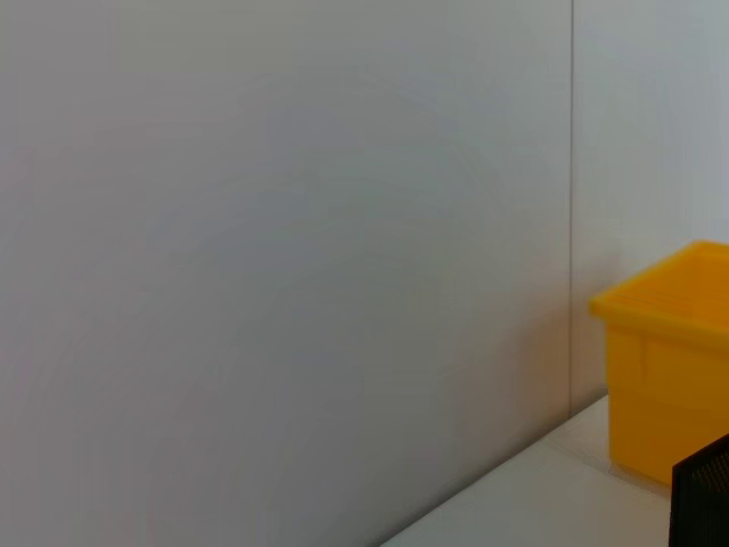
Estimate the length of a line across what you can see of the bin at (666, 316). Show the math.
Real size: about 13.7 cm
Edge pixels: (660, 263), (660, 481)
Apparent size = 481 - 263 = 218 px
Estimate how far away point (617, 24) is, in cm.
46.5
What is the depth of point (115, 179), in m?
0.279
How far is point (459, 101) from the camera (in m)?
0.390
